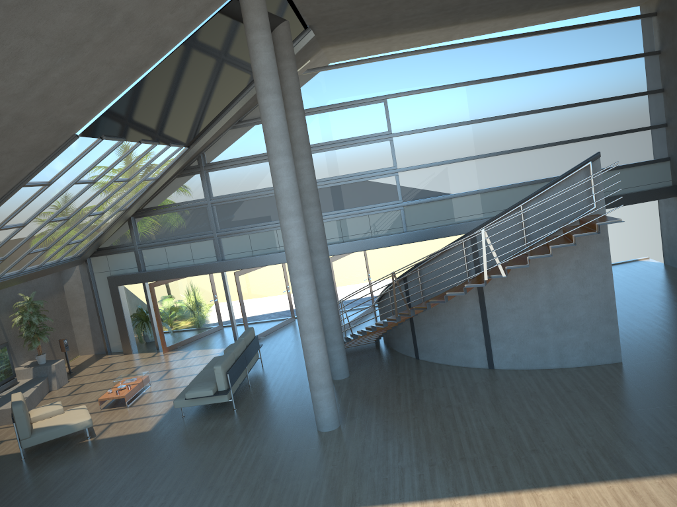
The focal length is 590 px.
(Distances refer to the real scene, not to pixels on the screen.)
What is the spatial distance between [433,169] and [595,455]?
904cm

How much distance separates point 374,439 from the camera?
8.80 m

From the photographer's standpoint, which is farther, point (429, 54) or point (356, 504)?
point (429, 54)

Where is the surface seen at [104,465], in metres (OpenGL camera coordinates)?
(-3.79, -3.43, -9.50)

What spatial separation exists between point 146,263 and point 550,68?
1190 centimetres

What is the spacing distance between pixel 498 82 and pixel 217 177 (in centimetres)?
761

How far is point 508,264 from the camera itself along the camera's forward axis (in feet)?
30.5

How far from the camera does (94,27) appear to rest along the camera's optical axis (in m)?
6.76

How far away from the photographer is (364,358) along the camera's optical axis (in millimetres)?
12731

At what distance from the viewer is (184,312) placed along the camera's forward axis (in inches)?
658

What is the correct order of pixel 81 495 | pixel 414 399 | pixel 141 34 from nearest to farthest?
pixel 141 34
pixel 81 495
pixel 414 399

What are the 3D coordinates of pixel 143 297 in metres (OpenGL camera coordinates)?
(-9.03, -2.03, -27.09)

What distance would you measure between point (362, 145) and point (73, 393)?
9.20 metres

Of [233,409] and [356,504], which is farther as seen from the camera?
[233,409]

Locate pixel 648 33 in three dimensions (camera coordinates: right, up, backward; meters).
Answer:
(7.96, 5.65, -15.07)

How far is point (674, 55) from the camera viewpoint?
566 inches

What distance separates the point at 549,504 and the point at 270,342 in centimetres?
971

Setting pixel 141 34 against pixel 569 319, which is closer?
pixel 141 34

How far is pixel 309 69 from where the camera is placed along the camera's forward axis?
14689mm

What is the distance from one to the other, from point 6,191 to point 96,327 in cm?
885

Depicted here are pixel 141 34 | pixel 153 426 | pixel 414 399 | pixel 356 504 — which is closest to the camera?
pixel 356 504

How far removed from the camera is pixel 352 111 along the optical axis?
14834mm

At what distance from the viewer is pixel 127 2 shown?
6774mm
